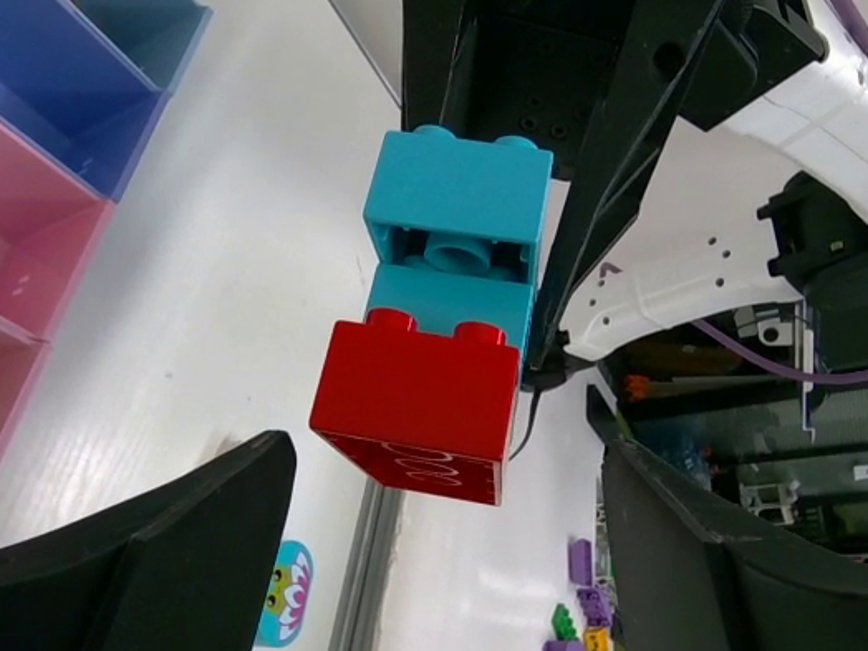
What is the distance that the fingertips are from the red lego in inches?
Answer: 1.9 in
